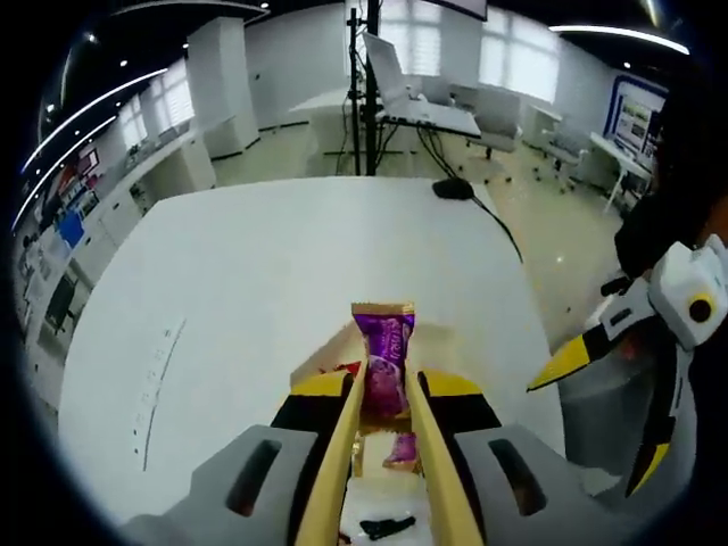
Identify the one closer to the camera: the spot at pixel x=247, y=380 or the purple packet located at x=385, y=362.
The purple packet located at x=385, y=362

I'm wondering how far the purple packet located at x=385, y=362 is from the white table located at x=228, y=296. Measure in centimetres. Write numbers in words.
Thirty-three centimetres

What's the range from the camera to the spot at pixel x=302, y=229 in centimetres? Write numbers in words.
Forty-five centimetres

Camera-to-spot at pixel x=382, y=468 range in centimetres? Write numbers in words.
Eighteen centimetres

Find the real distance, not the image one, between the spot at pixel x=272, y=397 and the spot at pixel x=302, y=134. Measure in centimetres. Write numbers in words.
Four hundred ten centimetres

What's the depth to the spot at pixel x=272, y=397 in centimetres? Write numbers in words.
Twenty-four centimetres

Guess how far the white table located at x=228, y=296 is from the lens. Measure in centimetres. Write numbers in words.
Thirty-four centimetres

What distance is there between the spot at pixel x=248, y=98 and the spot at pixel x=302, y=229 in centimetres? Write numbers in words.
Four hundred twenty-four centimetres

